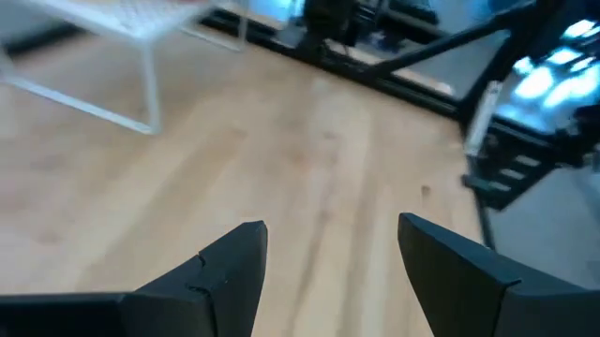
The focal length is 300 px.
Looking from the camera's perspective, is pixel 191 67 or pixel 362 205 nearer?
pixel 362 205

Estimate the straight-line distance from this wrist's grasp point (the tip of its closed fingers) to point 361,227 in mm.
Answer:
303

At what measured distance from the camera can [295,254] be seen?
1.143ft

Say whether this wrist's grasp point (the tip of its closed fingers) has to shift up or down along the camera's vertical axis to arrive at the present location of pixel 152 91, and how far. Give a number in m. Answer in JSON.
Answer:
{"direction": "up", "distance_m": 0.116}

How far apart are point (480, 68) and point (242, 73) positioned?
47.7 cm

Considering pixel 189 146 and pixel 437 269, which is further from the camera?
pixel 189 146

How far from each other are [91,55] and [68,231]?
0.35m

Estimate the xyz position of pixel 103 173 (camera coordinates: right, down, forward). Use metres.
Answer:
(-0.236, 0.002, 0.357)

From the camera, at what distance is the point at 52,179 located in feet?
1.10

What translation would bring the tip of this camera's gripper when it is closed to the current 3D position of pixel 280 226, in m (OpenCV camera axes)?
(-0.036, 0.047, 0.260)

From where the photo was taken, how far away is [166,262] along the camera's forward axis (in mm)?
305

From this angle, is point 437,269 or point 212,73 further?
point 212,73

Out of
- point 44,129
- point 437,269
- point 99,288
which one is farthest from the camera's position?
point 44,129

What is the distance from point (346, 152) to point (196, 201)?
25.3 cm

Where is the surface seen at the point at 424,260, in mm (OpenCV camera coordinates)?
(35, 26, 87)

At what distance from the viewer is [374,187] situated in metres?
0.46

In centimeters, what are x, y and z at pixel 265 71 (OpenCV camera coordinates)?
(-7.5, -20.5, 61.8)

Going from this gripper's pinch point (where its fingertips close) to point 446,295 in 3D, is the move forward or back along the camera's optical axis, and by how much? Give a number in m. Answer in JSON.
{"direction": "back", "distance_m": 0.033}

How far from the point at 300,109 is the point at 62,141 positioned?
355 mm

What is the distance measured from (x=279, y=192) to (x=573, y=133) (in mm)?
649

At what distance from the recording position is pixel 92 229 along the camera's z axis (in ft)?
1.01

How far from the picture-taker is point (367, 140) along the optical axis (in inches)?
21.27

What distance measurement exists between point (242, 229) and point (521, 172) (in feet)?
2.57

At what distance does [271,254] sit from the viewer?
0.34 meters

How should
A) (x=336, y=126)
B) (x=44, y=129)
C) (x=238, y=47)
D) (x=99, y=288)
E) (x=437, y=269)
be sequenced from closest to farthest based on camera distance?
1. (x=437, y=269)
2. (x=99, y=288)
3. (x=44, y=129)
4. (x=336, y=126)
5. (x=238, y=47)

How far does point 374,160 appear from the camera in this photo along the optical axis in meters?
0.51

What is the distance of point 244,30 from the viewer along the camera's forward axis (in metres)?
0.62
